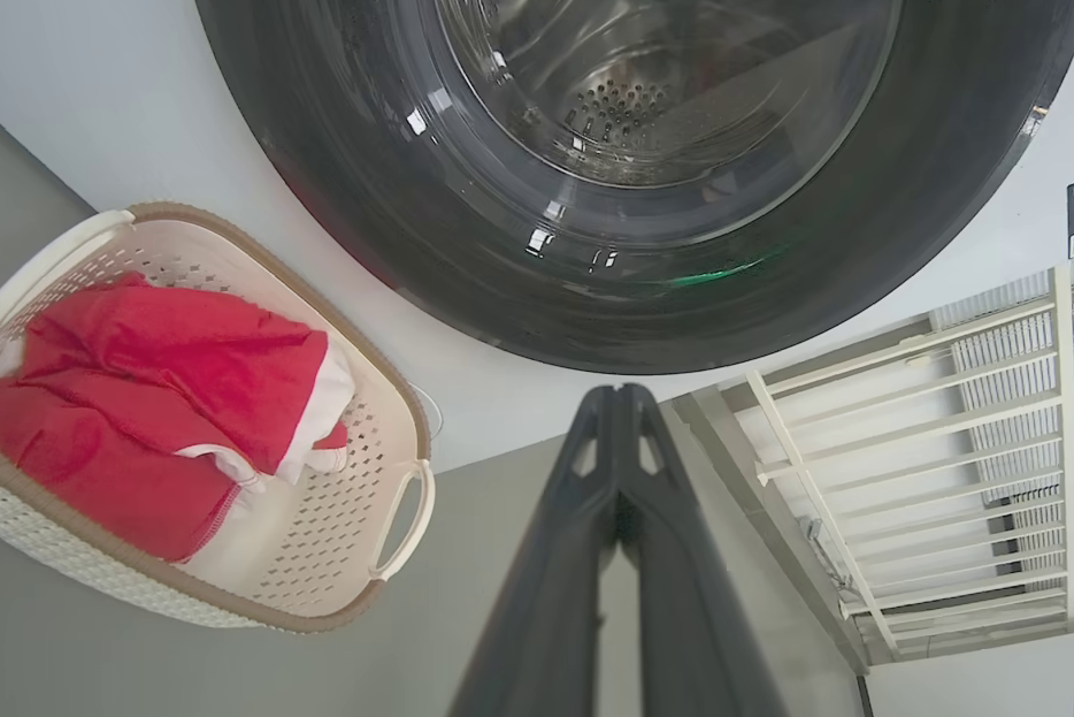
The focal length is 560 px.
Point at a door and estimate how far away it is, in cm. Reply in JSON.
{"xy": [627, 287], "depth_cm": 43.3}
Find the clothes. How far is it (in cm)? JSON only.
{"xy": [135, 390], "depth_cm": 37.3}
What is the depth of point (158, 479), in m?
0.362
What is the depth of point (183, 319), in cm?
40.2
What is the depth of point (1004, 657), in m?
2.435
